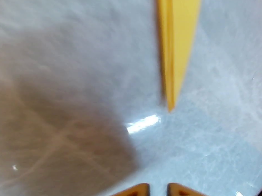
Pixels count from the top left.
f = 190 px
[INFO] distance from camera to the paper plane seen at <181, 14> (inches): 3.8
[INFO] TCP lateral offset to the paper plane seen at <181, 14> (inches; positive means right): 0.9
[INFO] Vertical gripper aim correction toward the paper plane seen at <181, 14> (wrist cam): up
